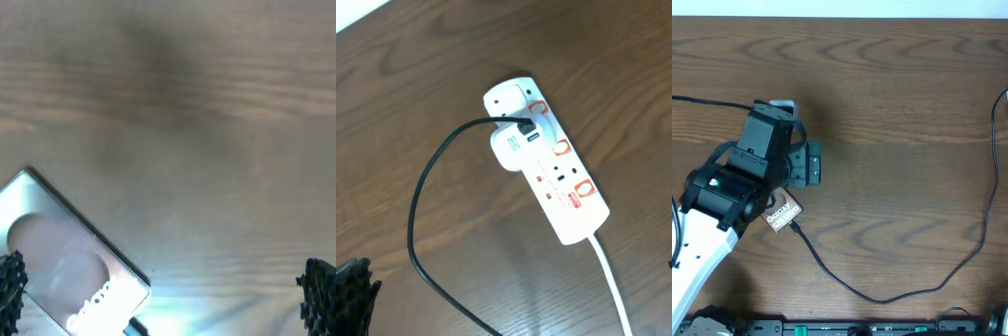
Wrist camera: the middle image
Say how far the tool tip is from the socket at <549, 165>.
~270mm
